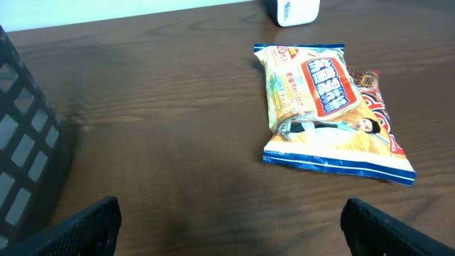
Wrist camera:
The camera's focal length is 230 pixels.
Input: Relative to the hand, does the yellow snack bag at 332,139 fall on the left or right? Tell me briefly.
Output: I'd say right.
Input: how far do I still have to push forward to be even with the yellow snack bag at 332,139
(Unit: cm) Tell me briefly.
Output: The yellow snack bag at 332,139 is 11.3 centimeters ahead.
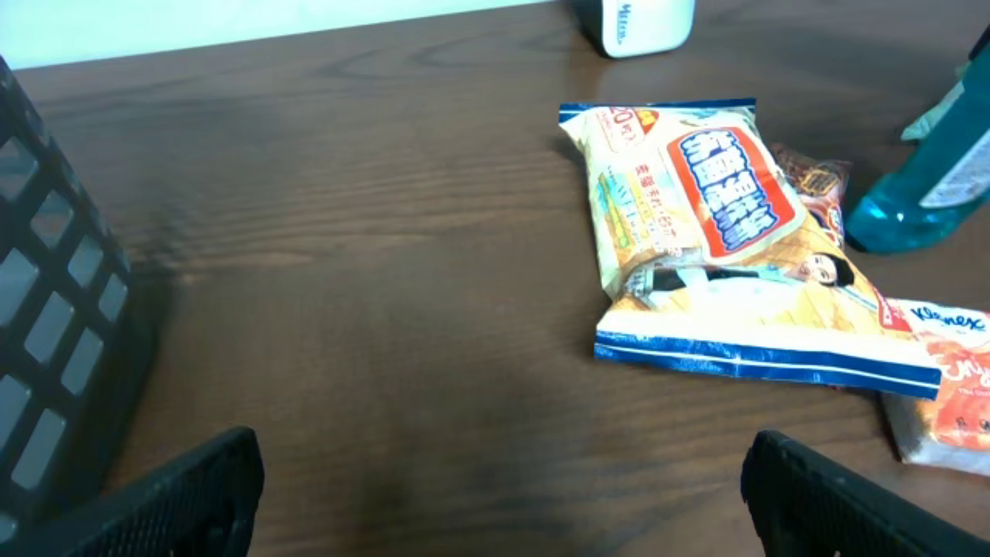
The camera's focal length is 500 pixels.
Input: Relative to the hand, does the yellow snack bag at 747,302 fall on the left or right? Tell me briefly.
Output: I'd say right.
Input: how far do I still have to push forward to be even with the blue mouthwash bottle at 922,198
(Unit: cm) Tell me briefly.
Output: The blue mouthwash bottle at 922,198 is 18.6 centimeters ahead.
